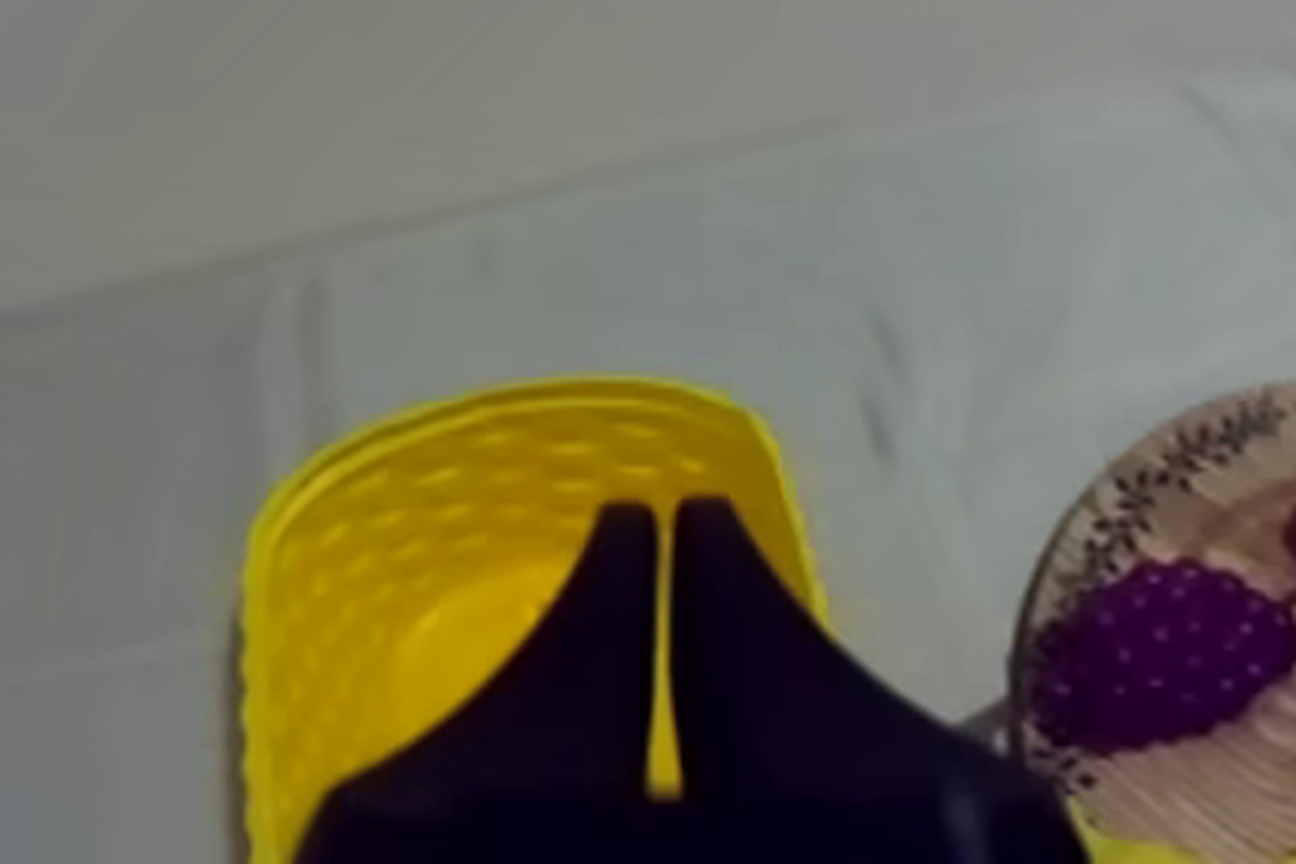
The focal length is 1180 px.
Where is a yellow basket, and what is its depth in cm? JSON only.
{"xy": [415, 540], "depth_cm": 46.9}
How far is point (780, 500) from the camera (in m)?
0.398
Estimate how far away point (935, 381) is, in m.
0.553
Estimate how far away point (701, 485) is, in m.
0.455
